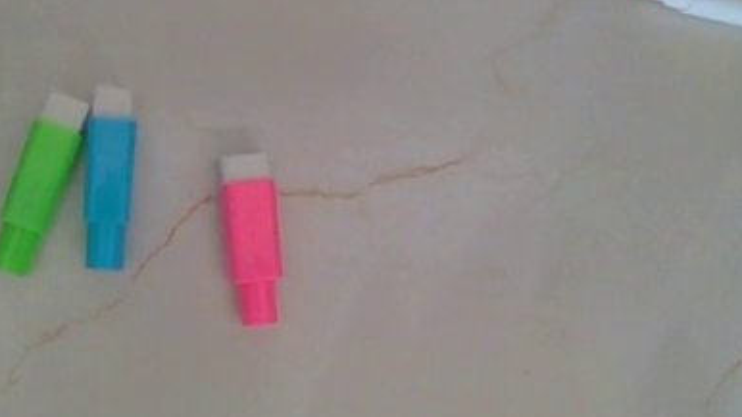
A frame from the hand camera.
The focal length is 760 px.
The estimated width of the pink pen cap seen at (247, 189) is 1.2 cm.
The real-world width of the blue pen cap seen at (110, 127) is close to 1.0 cm.
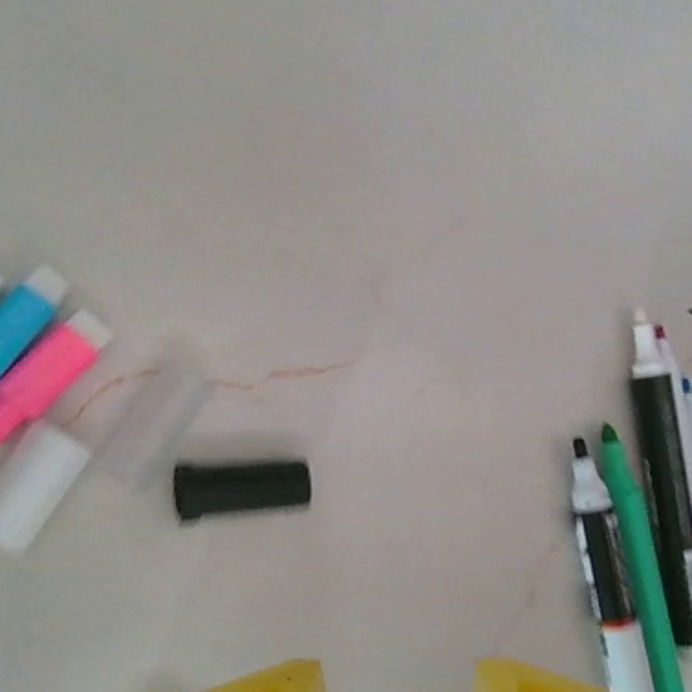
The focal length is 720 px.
The estimated width of the black cap seen at (253, 484) is 1.3 cm.
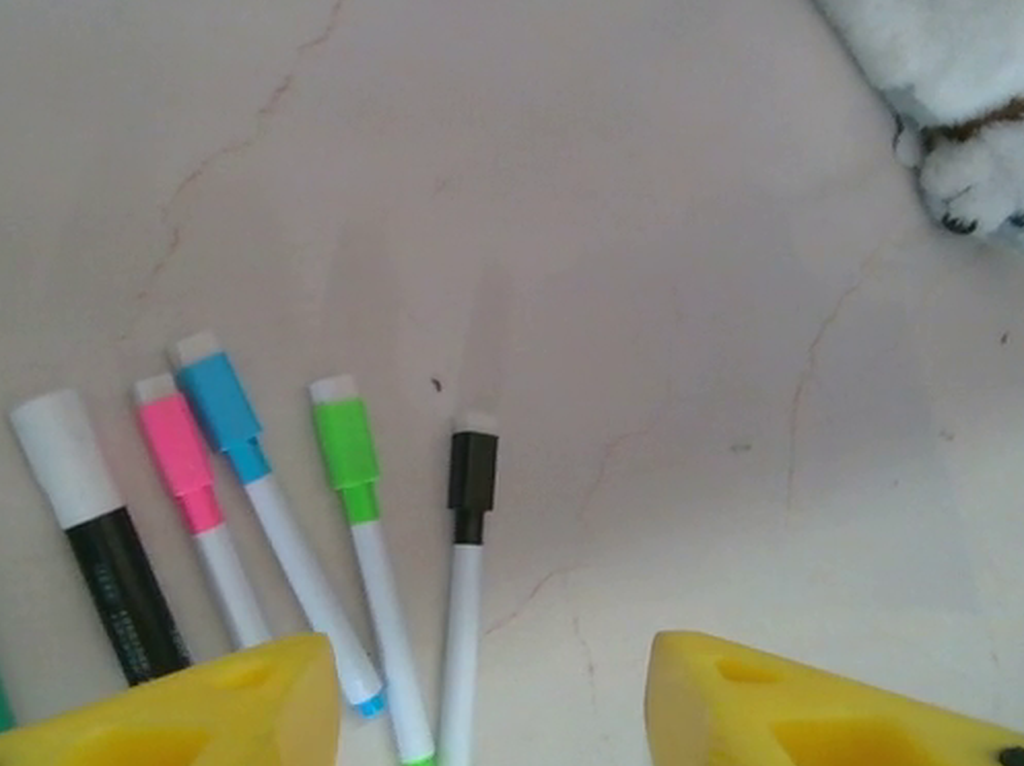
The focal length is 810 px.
The estimated width of the white plastic cap seen at (54, 429) is 1.5 cm.
